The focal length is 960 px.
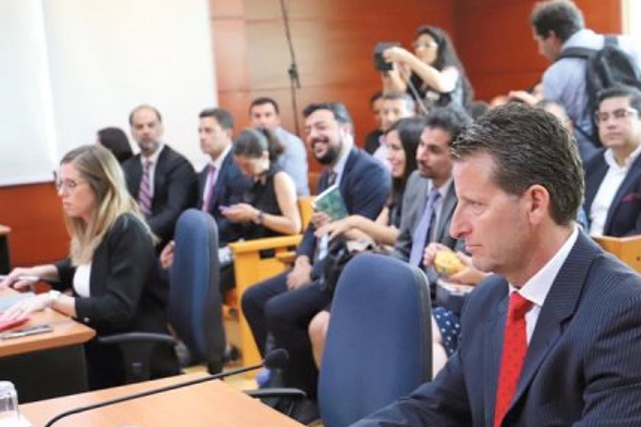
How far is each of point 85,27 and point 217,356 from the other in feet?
13.6

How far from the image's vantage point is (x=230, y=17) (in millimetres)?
7447

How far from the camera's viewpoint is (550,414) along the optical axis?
153 centimetres

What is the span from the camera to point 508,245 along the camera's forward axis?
5.18ft

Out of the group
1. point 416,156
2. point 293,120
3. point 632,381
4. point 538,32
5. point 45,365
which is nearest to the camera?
point 632,381

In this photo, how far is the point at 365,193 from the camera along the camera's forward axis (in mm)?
4543

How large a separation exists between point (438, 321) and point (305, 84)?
5826mm

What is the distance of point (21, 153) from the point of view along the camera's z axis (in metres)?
6.98

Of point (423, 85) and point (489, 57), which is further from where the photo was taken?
point (489, 57)

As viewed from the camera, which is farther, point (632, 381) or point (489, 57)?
point (489, 57)

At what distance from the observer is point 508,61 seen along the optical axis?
867cm

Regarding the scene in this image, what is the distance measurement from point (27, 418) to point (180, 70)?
538cm

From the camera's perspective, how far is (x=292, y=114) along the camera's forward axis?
873 centimetres

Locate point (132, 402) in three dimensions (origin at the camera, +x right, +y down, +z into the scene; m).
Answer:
(-0.44, 0.44, 2.25)

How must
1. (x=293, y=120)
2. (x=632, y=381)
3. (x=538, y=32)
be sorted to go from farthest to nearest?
(x=293, y=120) > (x=538, y=32) > (x=632, y=381)

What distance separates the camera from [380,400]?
7.11 feet

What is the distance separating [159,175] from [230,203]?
57 cm

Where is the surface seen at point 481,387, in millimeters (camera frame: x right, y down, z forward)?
(288, 310, 1703)

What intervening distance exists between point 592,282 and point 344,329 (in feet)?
2.91

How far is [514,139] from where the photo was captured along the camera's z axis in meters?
1.58

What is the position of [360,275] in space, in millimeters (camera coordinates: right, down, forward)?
(97, 149, 2299)

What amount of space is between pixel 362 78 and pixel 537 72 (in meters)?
1.64

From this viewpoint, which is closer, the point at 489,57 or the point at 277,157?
the point at 277,157
